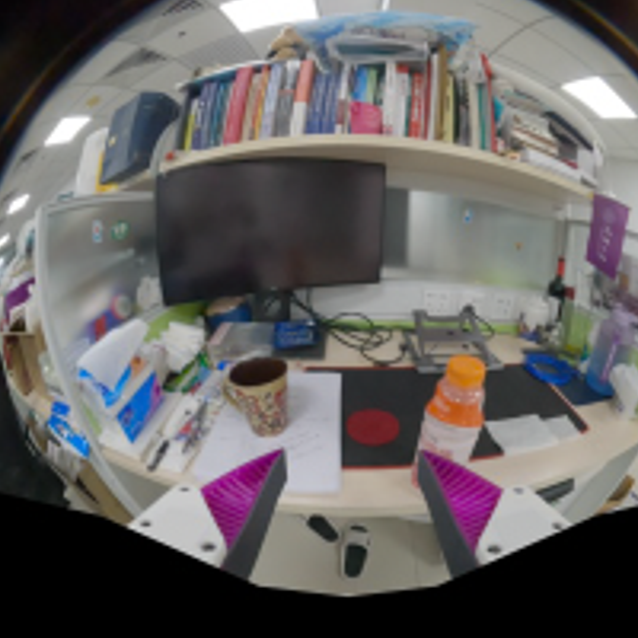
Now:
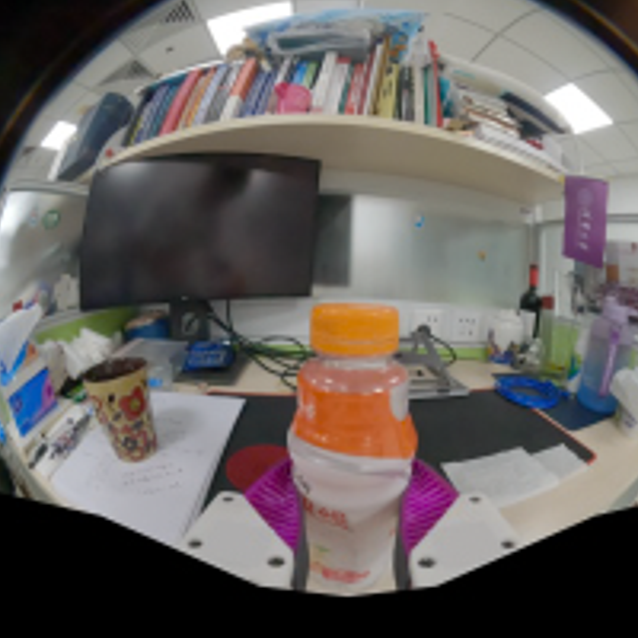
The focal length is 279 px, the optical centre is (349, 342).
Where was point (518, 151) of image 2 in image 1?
[558, 174]
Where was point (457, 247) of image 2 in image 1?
[498, 239]
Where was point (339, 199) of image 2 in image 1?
[397, 192]
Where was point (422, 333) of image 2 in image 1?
[468, 313]
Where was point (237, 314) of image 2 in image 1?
[315, 296]
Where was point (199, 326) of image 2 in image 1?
[279, 308]
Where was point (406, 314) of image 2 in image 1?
[455, 295]
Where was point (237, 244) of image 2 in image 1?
[318, 241]
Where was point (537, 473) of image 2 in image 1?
[544, 434]
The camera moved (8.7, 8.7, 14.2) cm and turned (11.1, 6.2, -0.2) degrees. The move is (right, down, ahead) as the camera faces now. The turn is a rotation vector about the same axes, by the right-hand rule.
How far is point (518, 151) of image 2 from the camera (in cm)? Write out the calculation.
In image 1: (558, 174)
Lens distortion: too large to triangulate
Estimated depth ≈ 38.3 cm
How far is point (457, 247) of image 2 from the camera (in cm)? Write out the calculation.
In image 1: (498, 239)
Lens distortion: too large to triangulate
Estimated depth ≈ 67.0 cm
